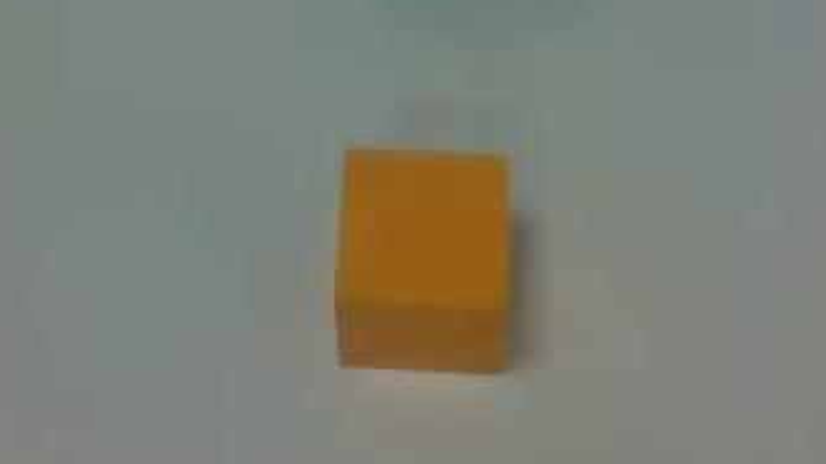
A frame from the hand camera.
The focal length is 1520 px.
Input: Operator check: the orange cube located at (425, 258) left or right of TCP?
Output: Hmm, right.
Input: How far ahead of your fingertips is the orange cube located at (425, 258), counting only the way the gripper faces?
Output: Roughly 20.4 centimetres ahead of the tips.
